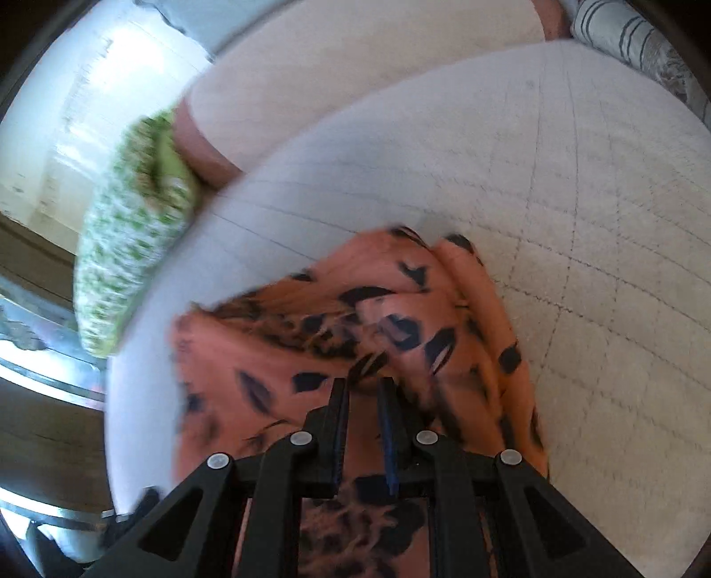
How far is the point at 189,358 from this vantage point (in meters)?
0.149

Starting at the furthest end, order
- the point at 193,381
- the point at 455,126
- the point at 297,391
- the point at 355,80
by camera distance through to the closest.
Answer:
the point at 355,80
the point at 455,126
the point at 193,381
the point at 297,391

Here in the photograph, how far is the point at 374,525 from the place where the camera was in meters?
0.085

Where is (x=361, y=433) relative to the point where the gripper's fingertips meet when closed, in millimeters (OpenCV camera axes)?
(-1, 13, -25)

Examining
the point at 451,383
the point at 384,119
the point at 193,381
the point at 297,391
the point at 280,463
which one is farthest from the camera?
the point at 384,119

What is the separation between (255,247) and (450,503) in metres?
0.277

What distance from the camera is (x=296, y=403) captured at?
0.122m

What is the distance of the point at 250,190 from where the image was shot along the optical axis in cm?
33.7

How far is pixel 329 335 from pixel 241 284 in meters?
0.168

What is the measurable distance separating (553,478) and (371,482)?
92mm

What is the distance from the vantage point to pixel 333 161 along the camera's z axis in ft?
0.844

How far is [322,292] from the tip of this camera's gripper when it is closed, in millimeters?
53

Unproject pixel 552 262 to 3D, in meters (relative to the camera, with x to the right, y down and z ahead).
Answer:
(0.109, -0.028, 0.126)

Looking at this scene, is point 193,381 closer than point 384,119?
Yes

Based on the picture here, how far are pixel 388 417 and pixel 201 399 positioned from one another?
12.5 cm

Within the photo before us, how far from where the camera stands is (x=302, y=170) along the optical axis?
281 millimetres

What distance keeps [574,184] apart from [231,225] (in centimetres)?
37.3

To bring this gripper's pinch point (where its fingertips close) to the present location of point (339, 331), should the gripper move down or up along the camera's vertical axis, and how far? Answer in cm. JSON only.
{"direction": "up", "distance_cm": 2.7}

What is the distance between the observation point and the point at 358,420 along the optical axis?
0.107m

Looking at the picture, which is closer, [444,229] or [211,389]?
[211,389]

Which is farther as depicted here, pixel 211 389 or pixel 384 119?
pixel 384 119

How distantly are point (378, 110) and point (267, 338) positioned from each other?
29.5 cm

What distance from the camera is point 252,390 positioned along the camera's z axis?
5.20 inches

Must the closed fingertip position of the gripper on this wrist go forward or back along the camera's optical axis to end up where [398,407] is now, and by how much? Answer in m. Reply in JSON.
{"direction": "back", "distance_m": 0.037}

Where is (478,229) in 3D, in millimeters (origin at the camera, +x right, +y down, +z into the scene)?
(74, -52, 155)

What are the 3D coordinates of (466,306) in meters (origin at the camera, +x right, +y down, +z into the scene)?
(0.046, -0.003, 0.113)

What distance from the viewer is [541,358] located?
0.116 meters
